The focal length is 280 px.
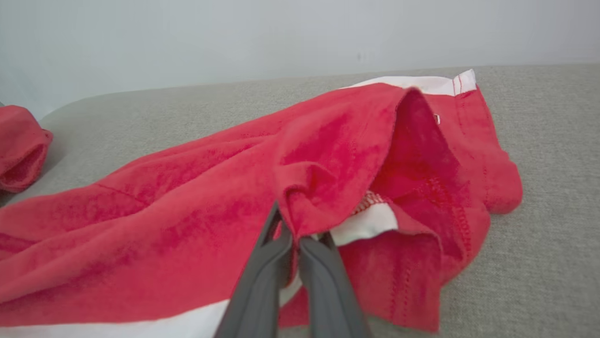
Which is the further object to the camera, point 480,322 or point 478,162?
point 478,162

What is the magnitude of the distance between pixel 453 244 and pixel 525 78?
205 millimetres

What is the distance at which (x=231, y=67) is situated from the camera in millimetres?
610

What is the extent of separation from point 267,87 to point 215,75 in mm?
371

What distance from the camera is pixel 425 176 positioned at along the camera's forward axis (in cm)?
13.1

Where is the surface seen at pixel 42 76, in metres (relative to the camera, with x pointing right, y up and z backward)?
(-0.745, 0.267, -0.778)

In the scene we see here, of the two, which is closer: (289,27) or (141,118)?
(141,118)

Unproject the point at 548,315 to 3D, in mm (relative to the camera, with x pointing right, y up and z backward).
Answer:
(101, -60, -112)

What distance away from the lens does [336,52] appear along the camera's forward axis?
1.733ft

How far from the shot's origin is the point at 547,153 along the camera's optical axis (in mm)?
167

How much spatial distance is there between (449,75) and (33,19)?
910mm

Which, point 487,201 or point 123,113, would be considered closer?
point 487,201

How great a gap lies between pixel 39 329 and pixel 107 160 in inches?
6.66

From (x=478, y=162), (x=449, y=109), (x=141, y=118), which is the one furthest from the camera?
(x=141, y=118)

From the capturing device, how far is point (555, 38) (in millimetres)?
419

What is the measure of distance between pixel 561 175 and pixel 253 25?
1.709 ft

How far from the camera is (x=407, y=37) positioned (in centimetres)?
47.7

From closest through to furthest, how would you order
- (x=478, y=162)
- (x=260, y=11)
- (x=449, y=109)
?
1. (x=478, y=162)
2. (x=449, y=109)
3. (x=260, y=11)

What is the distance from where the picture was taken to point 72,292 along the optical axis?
0.441ft

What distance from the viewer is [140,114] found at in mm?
332

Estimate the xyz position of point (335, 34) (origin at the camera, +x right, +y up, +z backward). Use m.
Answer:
(0.064, 0.243, -0.503)

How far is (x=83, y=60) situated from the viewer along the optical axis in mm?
698

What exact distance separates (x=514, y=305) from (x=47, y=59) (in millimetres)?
1041
